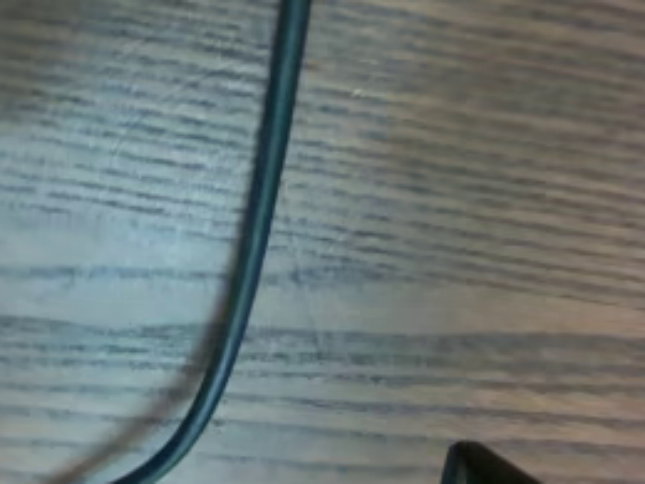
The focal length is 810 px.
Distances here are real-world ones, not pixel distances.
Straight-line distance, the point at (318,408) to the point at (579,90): 0.071 metres.
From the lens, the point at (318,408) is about 0.154 metres away.
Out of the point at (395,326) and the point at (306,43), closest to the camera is the point at (306,43).
